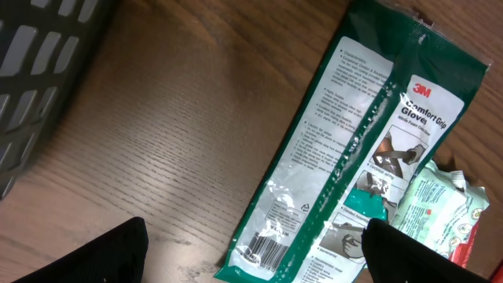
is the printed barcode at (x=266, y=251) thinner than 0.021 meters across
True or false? false
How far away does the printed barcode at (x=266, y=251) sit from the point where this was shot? Its depth is about 25.1 centimeters.
